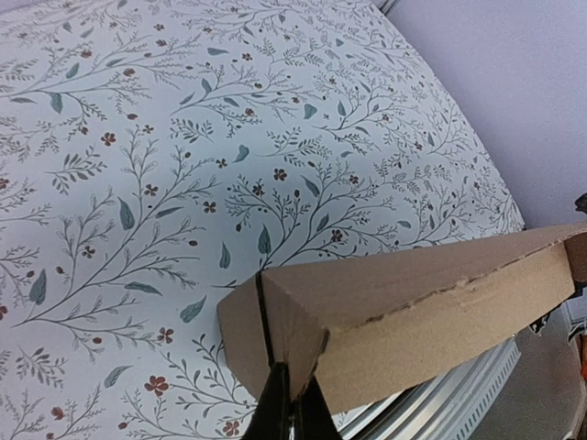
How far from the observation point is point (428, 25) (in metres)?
0.669

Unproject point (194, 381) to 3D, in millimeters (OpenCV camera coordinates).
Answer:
(-84, 146, 240)

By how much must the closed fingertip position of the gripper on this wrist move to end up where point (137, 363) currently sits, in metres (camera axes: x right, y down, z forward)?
(-0.132, 0.074, 0.134)

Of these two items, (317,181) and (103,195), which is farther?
(317,181)

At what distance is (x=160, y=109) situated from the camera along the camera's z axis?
32.8 centimetres

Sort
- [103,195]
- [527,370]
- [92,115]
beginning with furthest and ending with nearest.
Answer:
[527,370] → [92,115] → [103,195]

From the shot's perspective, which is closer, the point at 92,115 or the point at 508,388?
the point at 92,115

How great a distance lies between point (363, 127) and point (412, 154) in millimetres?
98

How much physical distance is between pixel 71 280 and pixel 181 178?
0.150 meters

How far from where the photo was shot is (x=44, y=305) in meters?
0.209

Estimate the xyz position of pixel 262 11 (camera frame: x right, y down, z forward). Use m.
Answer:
(-0.050, -0.369, 0.481)

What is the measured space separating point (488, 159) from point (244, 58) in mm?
564

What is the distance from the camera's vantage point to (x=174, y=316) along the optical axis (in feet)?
0.840

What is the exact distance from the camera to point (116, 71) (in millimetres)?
322

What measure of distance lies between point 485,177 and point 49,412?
77.2 cm

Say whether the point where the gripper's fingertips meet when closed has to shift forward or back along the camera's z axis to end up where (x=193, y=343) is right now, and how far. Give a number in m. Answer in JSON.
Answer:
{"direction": "forward", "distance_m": 0.161}

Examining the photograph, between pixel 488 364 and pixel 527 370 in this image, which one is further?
pixel 527 370

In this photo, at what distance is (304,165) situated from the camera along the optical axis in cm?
37.8

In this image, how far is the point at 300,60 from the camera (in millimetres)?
460

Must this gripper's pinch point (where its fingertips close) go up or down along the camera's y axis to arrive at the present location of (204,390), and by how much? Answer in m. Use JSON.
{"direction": "down", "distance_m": 0.102}

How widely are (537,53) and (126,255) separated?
32.51 inches

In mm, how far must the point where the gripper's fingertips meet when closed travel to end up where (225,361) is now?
193

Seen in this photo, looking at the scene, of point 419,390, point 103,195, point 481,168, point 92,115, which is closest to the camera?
point 103,195

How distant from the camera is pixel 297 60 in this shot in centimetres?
45.7

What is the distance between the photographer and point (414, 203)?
434 mm

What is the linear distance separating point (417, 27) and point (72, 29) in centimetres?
79.7

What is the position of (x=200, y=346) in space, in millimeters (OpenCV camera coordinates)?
(-80, 117, 255)
